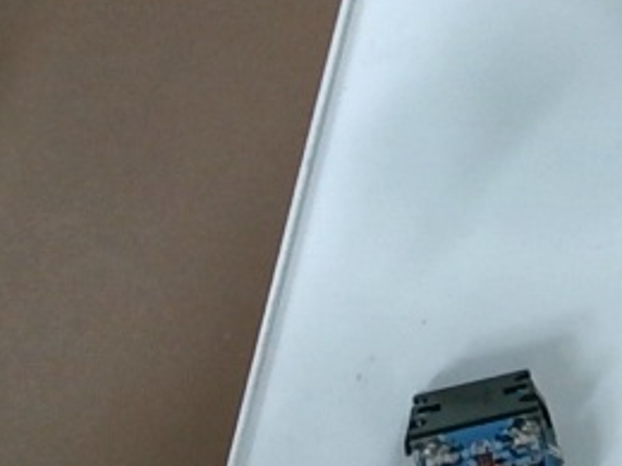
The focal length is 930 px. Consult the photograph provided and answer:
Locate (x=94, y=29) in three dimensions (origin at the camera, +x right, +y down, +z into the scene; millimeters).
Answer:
(-69, -67, 316)

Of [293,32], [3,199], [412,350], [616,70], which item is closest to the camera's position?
[616,70]

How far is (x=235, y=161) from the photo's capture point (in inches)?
12.62

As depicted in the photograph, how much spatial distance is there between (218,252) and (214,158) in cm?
3.2

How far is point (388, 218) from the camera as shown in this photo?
239 mm

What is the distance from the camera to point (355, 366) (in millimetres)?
249

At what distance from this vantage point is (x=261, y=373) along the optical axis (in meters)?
0.25

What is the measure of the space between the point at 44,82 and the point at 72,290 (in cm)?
7.0

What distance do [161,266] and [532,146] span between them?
0.486 ft

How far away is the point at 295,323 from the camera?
0.811 ft

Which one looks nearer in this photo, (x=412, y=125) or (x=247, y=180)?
(x=412, y=125)

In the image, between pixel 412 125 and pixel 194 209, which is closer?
pixel 412 125

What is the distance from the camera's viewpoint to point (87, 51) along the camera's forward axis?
0.32 meters

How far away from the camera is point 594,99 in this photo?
0.745 ft

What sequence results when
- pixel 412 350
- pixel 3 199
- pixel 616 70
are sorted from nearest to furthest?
pixel 616 70 < pixel 412 350 < pixel 3 199

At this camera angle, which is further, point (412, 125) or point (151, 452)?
point (151, 452)

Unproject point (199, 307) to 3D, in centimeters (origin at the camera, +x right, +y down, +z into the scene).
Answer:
(-3.6, 2.5, 33.2)

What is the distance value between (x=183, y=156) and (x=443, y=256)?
0.12 metres

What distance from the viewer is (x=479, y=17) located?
226mm

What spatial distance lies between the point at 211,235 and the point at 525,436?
14.3 centimetres

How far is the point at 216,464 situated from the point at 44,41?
0.509ft

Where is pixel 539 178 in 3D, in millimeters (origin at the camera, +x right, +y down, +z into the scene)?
(59, -14, 233)

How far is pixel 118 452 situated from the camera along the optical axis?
1.136ft
